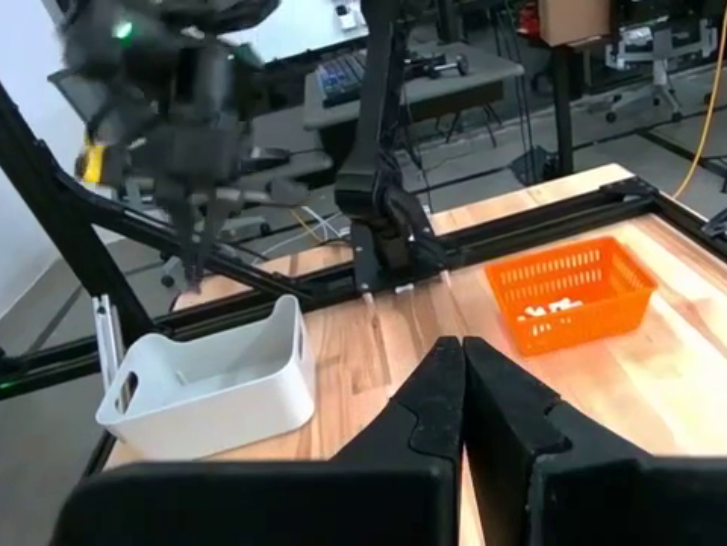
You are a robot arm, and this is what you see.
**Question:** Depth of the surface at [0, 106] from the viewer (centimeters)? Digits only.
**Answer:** 53.6

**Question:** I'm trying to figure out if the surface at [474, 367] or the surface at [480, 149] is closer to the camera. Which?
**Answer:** surface at [474, 367]

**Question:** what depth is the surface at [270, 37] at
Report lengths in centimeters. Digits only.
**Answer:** 291.1

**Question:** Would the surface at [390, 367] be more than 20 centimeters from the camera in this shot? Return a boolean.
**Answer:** True

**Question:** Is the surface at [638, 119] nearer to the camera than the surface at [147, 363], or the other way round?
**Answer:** surface at [147, 363]

